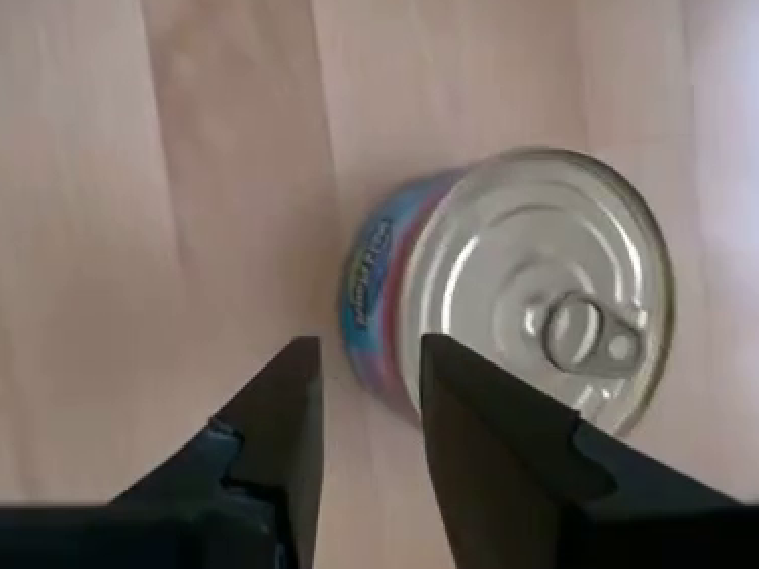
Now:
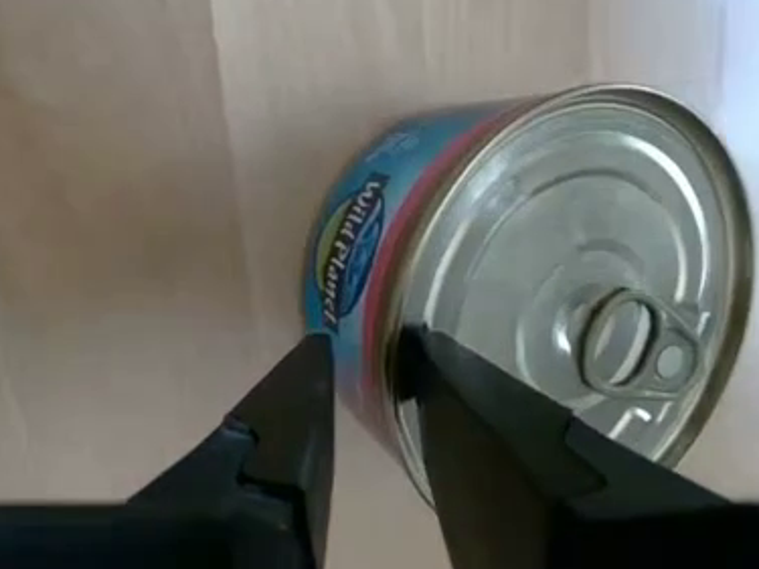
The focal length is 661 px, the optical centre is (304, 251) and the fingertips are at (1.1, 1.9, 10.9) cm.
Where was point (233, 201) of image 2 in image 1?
[337, 221]
